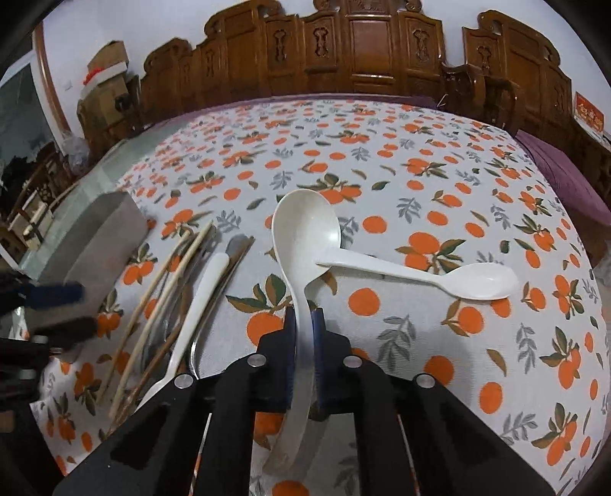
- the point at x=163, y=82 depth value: 113.8cm.
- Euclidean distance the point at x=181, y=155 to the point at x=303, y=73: 94.1cm.
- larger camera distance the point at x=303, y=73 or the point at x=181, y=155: The point at x=303, y=73.
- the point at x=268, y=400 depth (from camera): 6.4cm.
